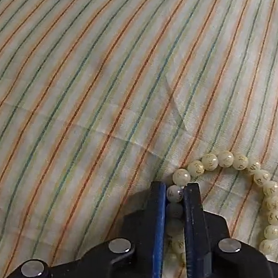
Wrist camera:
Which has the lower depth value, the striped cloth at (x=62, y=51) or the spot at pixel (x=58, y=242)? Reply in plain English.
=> It looks like the spot at pixel (x=58, y=242) is nearer.
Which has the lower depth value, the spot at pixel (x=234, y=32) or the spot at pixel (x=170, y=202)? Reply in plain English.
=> It looks like the spot at pixel (x=170, y=202) is nearer.
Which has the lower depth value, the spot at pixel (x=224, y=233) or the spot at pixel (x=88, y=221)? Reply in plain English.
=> It looks like the spot at pixel (x=224, y=233) is nearer.
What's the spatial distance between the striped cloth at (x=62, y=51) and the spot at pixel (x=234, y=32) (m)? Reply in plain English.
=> Somewhere around 0.097 m.
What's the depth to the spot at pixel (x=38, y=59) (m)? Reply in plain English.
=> About 0.134 m.
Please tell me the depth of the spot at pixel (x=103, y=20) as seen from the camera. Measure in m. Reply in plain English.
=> Close to 0.142 m.
